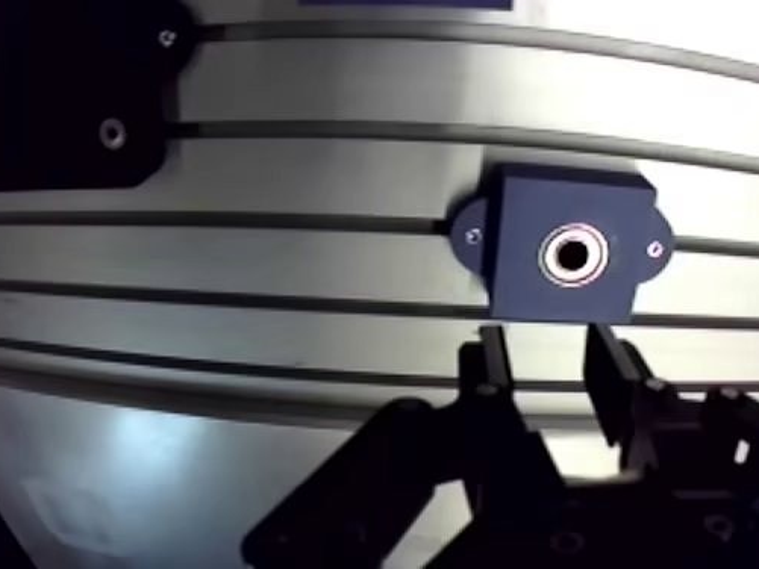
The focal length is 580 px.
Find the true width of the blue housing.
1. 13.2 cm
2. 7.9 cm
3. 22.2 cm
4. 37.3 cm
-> 2.
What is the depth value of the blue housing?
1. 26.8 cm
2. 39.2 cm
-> 1.
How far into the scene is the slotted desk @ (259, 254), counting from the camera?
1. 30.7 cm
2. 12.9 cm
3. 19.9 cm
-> 1.
